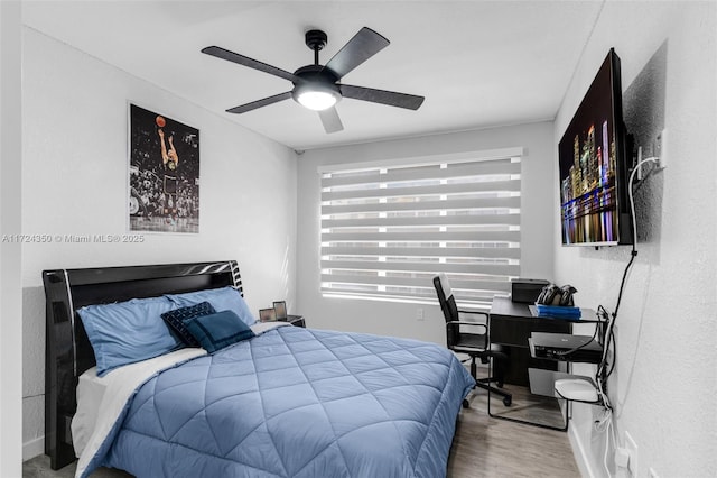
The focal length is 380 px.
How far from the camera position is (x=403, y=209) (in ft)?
14.4

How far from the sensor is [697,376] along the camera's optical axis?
97 cm

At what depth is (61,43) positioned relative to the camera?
240 centimetres

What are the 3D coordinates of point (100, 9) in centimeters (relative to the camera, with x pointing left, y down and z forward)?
(141, -125, 206)

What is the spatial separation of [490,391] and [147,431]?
94.5 inches

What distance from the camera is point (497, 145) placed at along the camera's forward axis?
3.96m

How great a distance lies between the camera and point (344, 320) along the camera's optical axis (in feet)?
15.3

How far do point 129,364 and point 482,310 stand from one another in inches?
127

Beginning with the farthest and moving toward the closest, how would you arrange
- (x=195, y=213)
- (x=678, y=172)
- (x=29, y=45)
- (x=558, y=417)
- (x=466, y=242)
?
(x=466, y=242) → (x=195, y=213) → (x=558, y=417) → (x=29, y=45) → (x=678, y=172)

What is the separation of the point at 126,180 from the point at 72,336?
1.17m

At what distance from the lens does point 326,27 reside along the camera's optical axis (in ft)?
7.20

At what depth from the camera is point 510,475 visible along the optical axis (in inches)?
85.4

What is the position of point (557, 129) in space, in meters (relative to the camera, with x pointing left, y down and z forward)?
(-1.87, -1.03, 3.54)

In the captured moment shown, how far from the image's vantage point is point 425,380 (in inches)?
82.6

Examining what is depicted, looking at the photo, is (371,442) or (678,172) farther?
(371,442)

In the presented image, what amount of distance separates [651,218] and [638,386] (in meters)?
0.61

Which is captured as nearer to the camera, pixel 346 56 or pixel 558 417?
pixel 346 56

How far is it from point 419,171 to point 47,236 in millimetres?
3397

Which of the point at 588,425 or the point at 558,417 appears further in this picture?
the point at 558,417

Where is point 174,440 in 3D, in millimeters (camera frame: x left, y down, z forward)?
(881, 961, 1797)

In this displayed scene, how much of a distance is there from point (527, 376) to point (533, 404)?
0.41m

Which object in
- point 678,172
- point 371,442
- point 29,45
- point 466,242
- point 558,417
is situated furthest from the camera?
point 466,242

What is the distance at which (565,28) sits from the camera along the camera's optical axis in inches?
87.6
